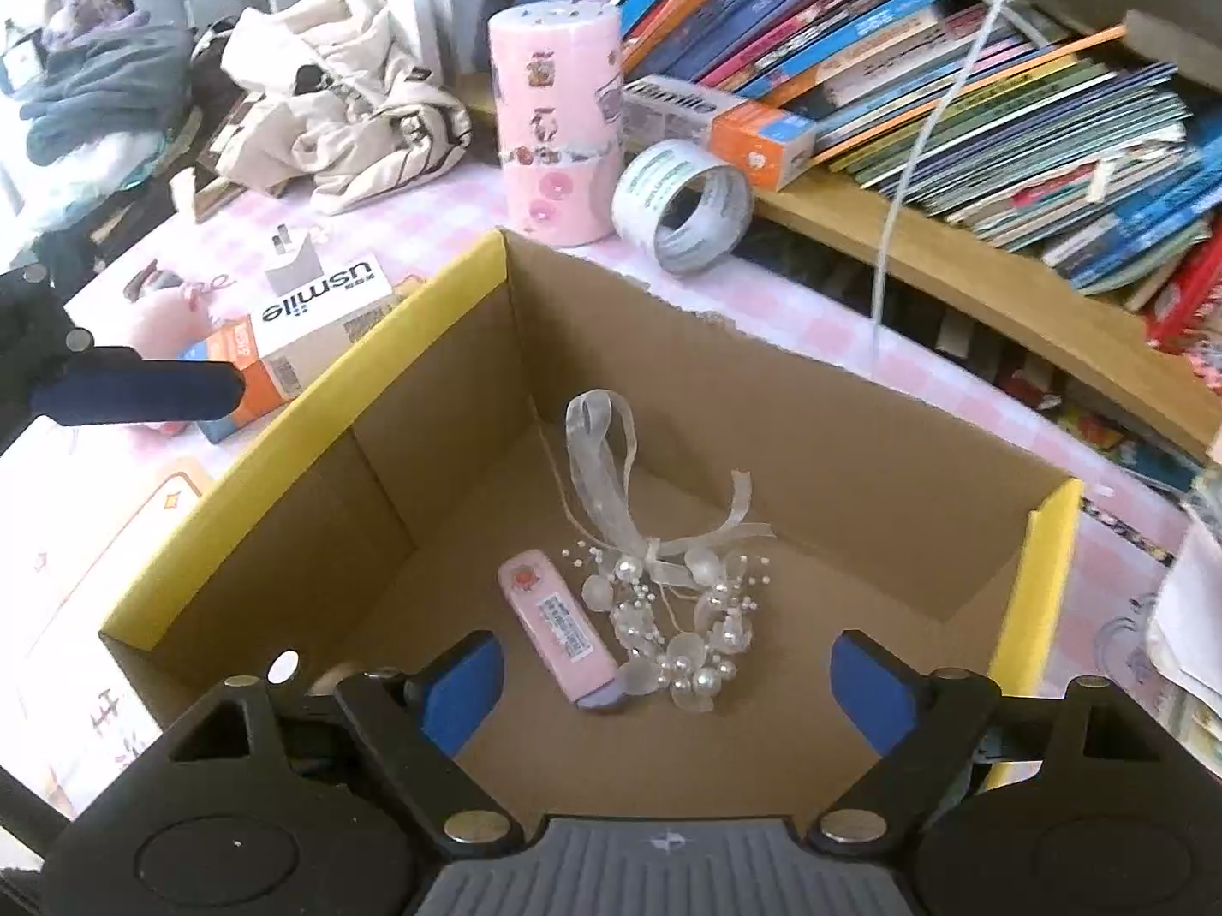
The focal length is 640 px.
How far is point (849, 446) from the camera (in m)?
0.229
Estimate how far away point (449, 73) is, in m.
0.494
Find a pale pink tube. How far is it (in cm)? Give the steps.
Location: (562, 630)
Edge pixels: (534, 649), (587, 616)
Apparent size = √((587 - 534)² + (649 - 616)²) = 62 px
True size ≈ 2.5 cm
Distance = focal length · true size / apparent size = 640 · 2.5 / 62 = 25.8 cm
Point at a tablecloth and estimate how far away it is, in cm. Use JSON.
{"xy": [215, 262], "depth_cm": 43.6}
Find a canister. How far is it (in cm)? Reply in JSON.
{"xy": [557, 121], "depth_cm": 34.5}
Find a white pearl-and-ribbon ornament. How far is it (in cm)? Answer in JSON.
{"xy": [677, 604], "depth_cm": 26.3}
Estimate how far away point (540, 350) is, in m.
0.280
